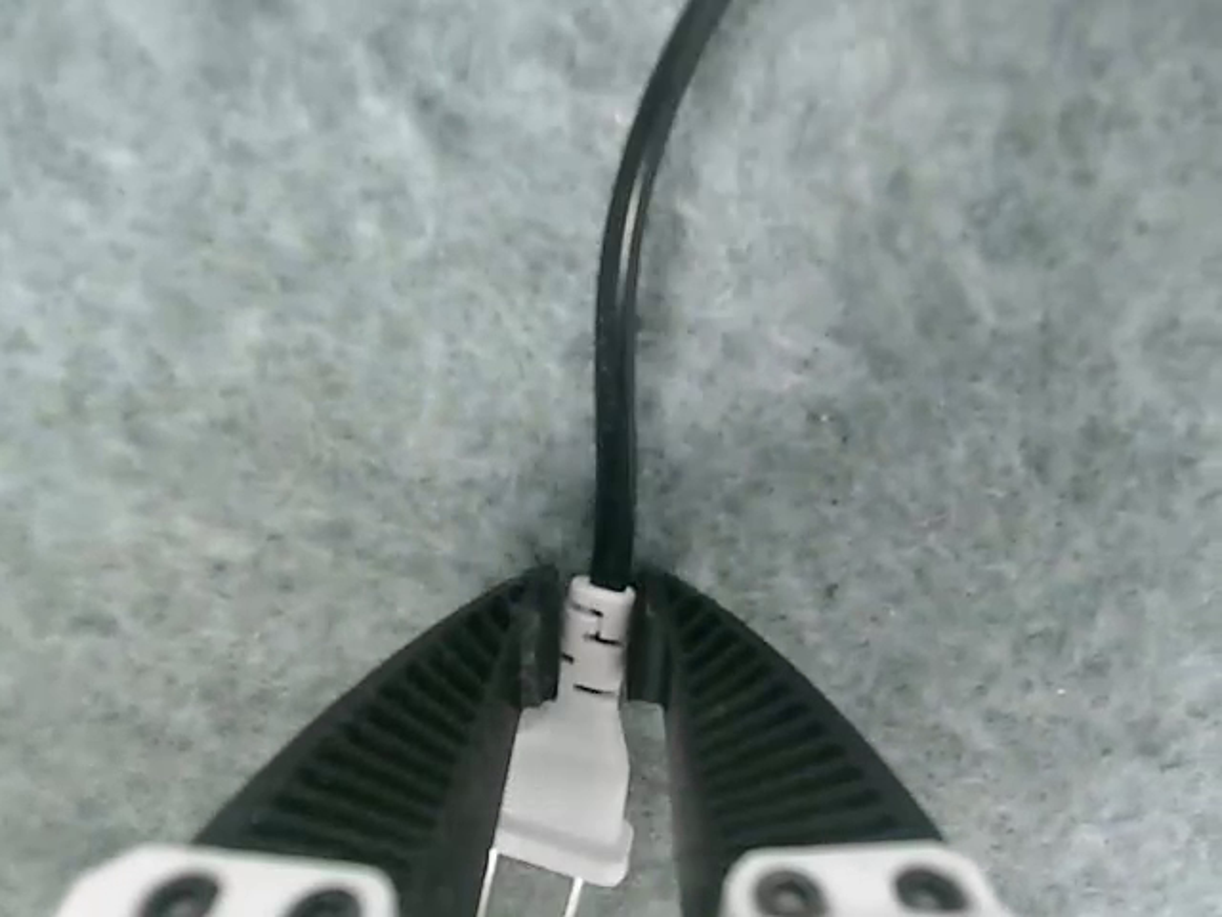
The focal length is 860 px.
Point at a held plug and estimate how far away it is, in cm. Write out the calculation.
Pixel: (569, 765)
Opposite edges: (556, 871), (617, 593)
Apparent span = sqrt((617 - 556)^2 + (871 - 593)^2) = 285 px
Real span: about 4.2 cm
Distance from the camera = focal length * real span / apparent span = 860 * 4.2 / 285 = 12.7 cm
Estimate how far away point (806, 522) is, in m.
0.121
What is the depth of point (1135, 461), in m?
0.124
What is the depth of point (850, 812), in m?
0.084
